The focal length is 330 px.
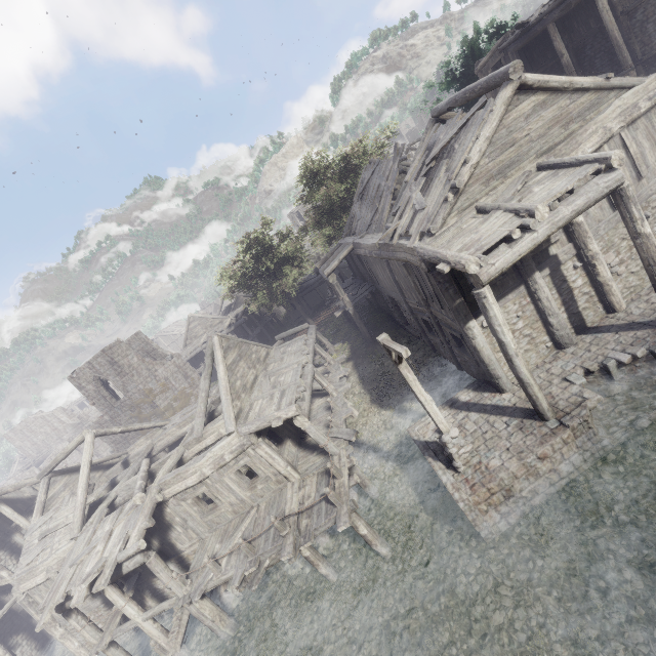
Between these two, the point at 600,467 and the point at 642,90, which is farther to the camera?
the point at 642,90

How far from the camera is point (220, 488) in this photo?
13266mm

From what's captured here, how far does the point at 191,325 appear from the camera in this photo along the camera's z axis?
42.2m

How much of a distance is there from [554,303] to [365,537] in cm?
986

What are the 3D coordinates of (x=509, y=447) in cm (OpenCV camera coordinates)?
(527, 346, 950)

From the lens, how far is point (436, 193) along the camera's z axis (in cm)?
1059

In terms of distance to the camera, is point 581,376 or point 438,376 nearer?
point 581,376

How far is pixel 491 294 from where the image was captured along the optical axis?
8.57 m

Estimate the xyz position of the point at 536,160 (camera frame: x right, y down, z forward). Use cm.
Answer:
(657, -528, 1034)

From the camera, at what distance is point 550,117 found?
394 inches

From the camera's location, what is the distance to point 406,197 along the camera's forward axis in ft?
42.2

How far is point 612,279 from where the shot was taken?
1101 centimetres

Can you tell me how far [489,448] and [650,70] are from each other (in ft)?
86.1

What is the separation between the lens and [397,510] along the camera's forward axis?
11.9 metres

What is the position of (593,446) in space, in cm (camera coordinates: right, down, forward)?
(738, 329, 910)

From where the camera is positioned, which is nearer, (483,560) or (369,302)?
(483,560)

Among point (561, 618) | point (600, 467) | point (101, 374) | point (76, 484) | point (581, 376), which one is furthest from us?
point (101, 374)

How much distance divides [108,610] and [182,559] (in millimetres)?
5250

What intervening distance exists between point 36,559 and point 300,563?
1288 cm

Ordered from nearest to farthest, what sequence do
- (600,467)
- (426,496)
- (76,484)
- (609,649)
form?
(609,649) → (600,467) → (426,496) → (76,484)

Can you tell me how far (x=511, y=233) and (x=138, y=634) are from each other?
22919 mm

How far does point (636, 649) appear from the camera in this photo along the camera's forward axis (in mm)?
6176

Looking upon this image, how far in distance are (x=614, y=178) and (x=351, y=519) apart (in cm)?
1172
